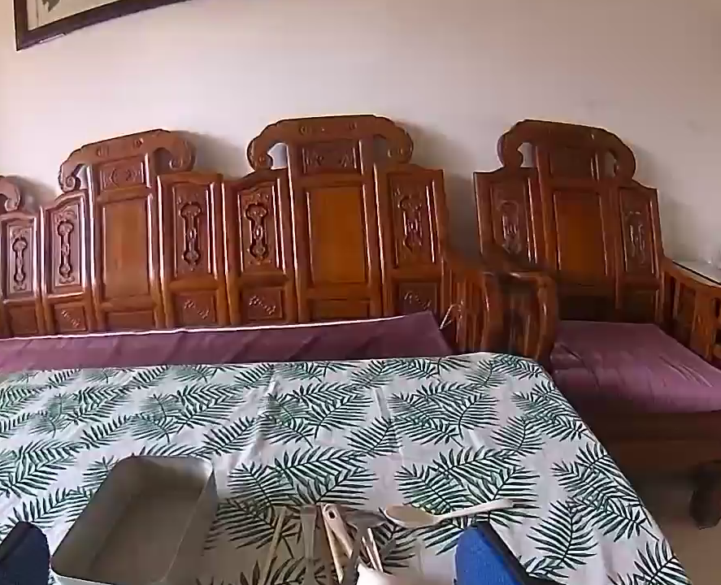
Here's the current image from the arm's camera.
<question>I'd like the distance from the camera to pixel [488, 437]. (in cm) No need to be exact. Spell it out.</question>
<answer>sixty-seven centimetres</answer>
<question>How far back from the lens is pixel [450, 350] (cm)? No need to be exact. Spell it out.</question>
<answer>one hundred twenty-seven centimetres</answer>
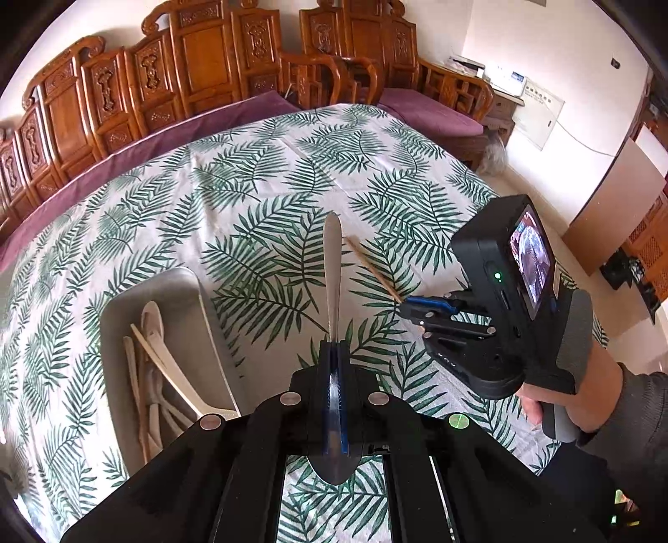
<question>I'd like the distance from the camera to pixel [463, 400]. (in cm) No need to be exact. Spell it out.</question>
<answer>twenty-one centimetres</answer>
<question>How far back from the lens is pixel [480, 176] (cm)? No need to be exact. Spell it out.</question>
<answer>one hundred thirty-two centimetres</answer>
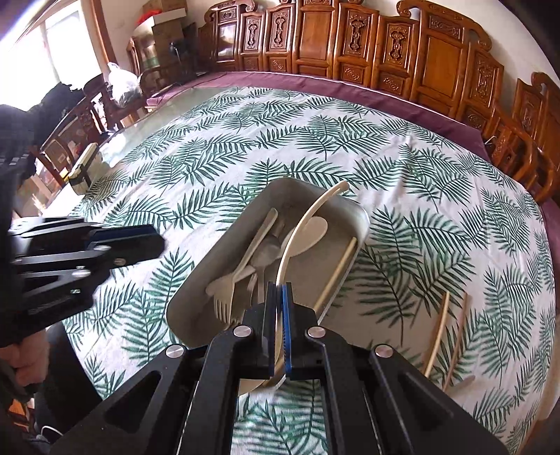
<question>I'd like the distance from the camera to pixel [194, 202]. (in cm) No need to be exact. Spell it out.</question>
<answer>thirty-one centimetres</answer>
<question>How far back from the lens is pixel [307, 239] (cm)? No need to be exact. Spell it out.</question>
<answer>twenty-four centimetres</answer>
